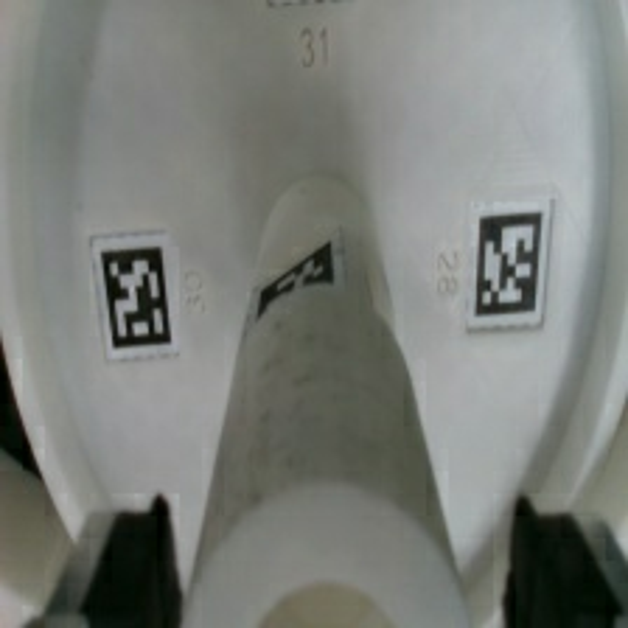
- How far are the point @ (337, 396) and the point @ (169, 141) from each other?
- 9.6 centimeters
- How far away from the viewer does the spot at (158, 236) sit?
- 14.8 centimeters
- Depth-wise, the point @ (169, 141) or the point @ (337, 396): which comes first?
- the point @ (337, 396)
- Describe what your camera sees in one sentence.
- A pale cylindrical post or tube rises toward the camera from a whitish rounded surface that carries black-and-white square-patterned markers and faint numbers, with blurry dark gripper tips at the lower left and right.
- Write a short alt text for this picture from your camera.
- Pale cylinder between two dark gripper tips, above a whitish surface with black-and-white coded markers.
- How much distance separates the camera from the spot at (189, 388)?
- 16.1 centimeters
